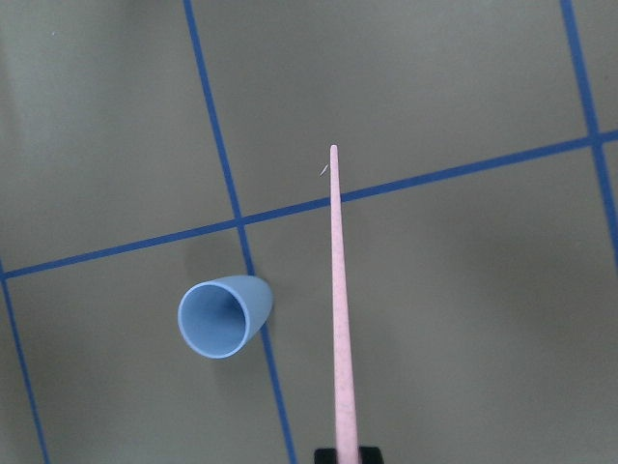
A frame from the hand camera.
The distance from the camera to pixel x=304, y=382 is 55cm.
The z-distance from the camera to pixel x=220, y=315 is 53cm.
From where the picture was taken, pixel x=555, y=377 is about 47cm away.
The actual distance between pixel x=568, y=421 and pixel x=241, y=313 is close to 38cm.
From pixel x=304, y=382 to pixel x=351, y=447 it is 43cm.
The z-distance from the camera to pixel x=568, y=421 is 47cm.
